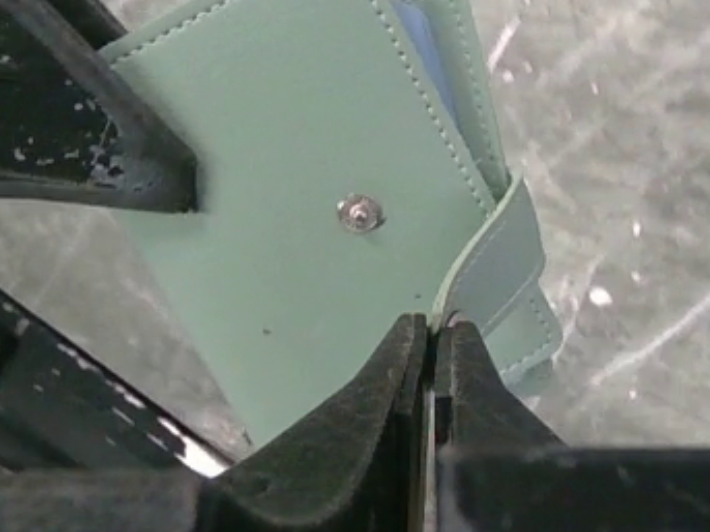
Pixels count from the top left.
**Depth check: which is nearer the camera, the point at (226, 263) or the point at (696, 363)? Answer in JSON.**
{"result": "point at (226, 263)"}

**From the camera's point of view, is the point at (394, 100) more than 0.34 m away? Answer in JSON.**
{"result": false}

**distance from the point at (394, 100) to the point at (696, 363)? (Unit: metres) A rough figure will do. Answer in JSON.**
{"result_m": 0.18}

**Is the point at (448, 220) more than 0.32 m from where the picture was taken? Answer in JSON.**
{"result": false}

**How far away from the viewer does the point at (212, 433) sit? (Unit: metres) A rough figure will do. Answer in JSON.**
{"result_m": 0.36}

